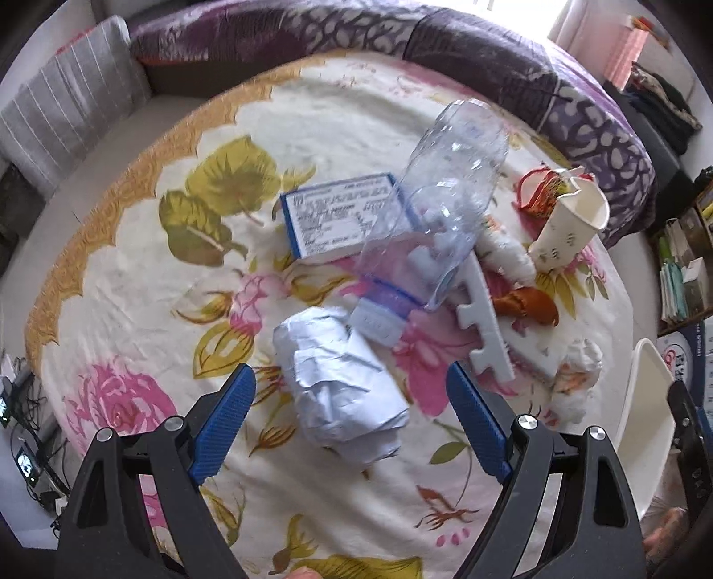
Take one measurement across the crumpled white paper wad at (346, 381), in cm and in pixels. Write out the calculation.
Physical size ≈ 5.0 cm
Edges: (296, 416), (379, 360)
Size in the image = √((379 − 296)² + (416 − 360)²) = 100 px
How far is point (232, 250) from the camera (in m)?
0.191
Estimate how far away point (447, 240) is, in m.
0.144
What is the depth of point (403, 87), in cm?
27.6
